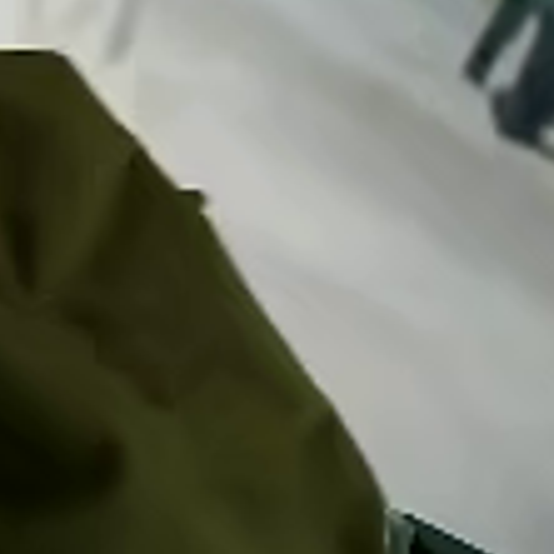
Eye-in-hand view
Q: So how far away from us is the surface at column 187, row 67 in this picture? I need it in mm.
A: Approx. 408 mm.
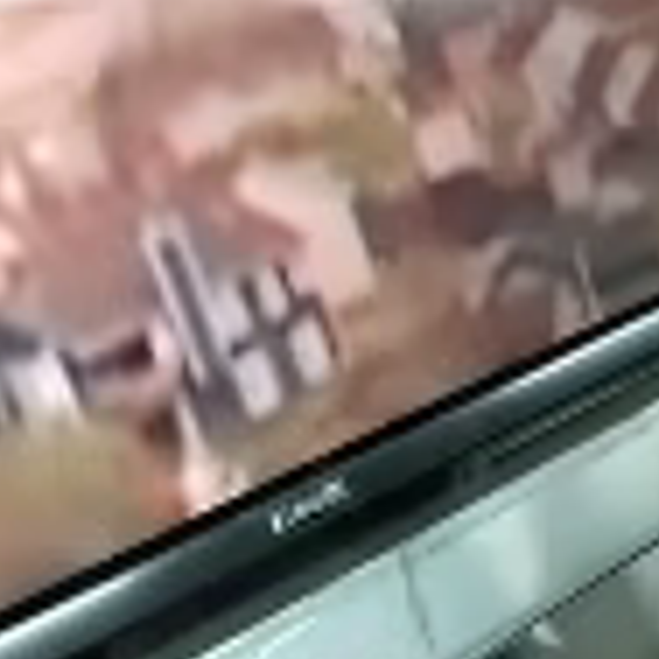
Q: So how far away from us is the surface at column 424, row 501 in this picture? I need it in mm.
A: Approx. 482 mm.
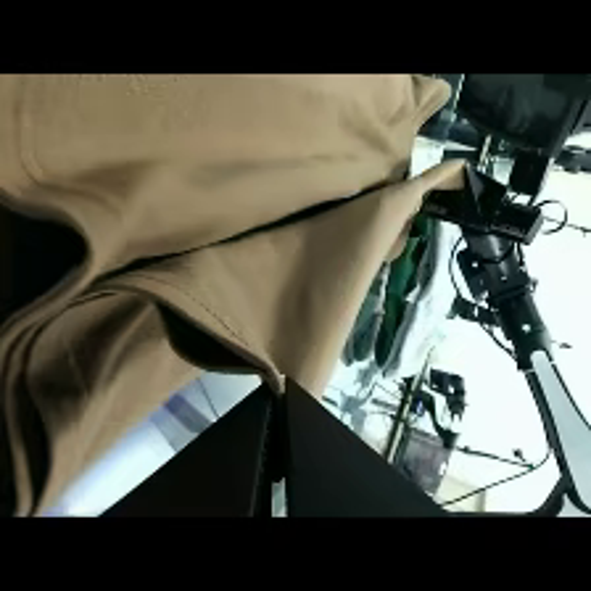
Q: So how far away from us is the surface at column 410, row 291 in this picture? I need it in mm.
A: Approx. 992 mm.
